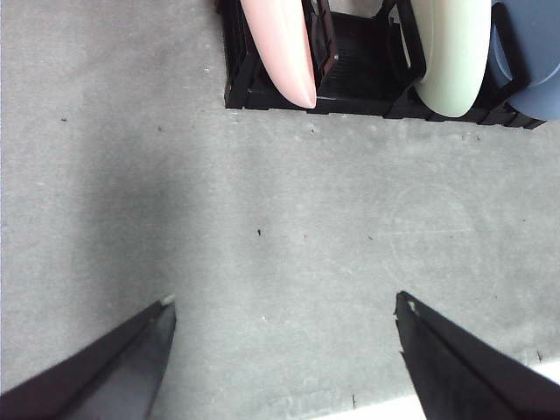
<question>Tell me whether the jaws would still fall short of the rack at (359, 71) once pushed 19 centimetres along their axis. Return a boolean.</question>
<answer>true</answer>
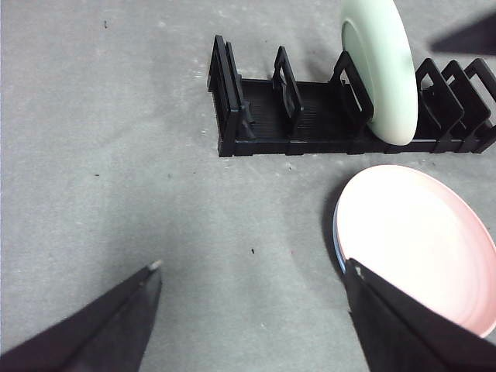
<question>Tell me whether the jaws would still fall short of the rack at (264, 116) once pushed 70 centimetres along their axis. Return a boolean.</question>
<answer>false</answer>
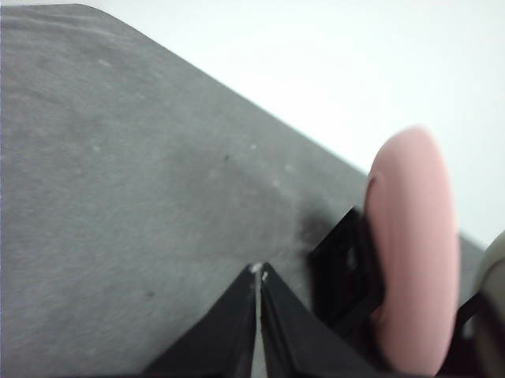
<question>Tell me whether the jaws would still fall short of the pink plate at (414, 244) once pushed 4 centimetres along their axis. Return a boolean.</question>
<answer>true</answer>
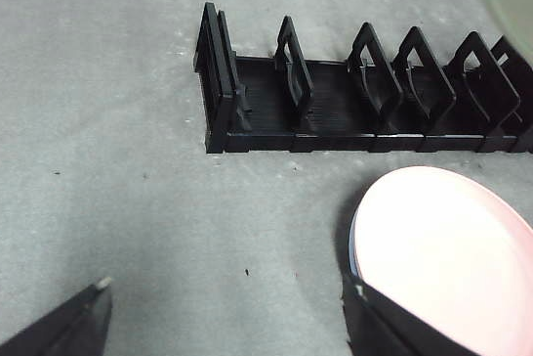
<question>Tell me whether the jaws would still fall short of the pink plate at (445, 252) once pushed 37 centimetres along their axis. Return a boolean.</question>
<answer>false</answer>
